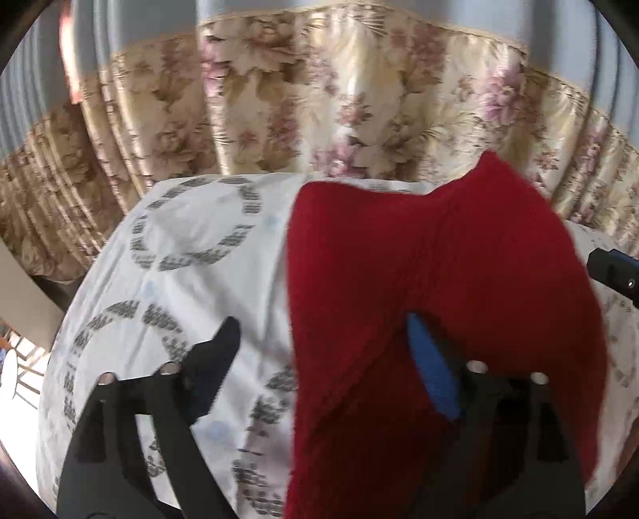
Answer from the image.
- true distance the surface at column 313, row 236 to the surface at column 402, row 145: 39.6 cm
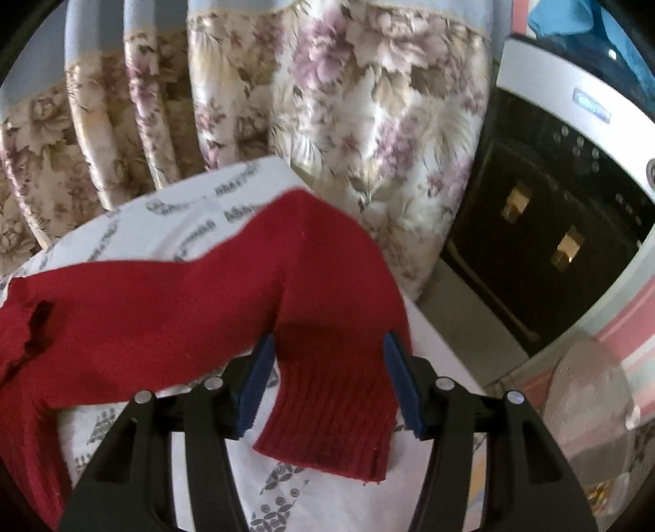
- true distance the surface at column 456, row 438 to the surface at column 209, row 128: 44.6 cm
